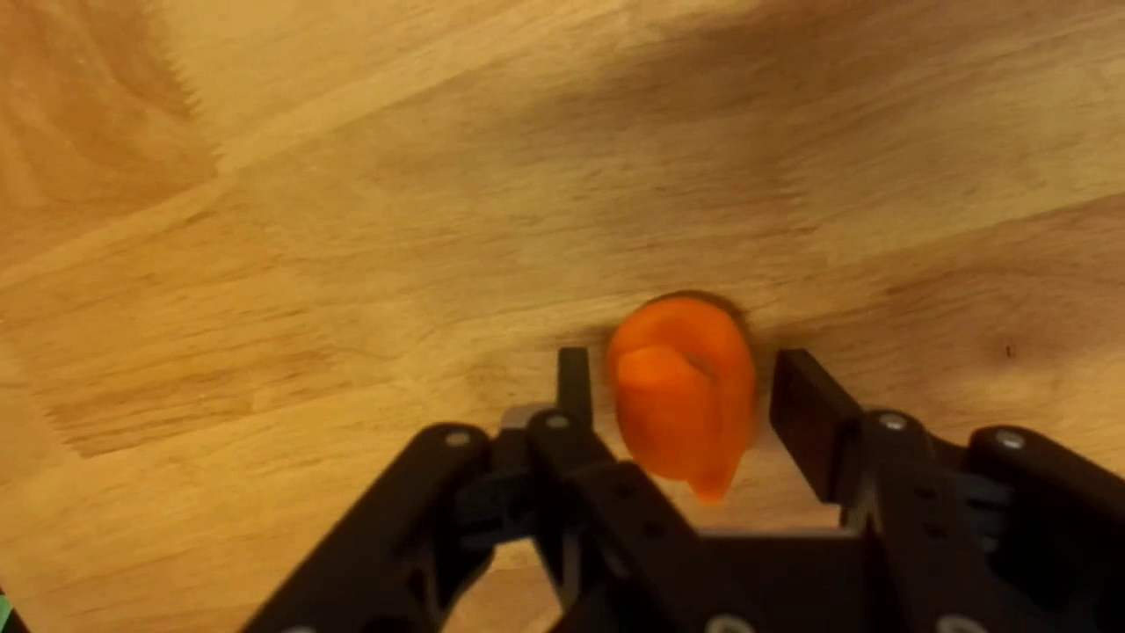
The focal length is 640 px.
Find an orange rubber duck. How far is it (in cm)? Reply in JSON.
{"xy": [681, 363], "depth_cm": 15.8}
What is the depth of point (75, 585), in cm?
28.9
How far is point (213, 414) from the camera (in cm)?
23.1
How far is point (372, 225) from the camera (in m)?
0.189
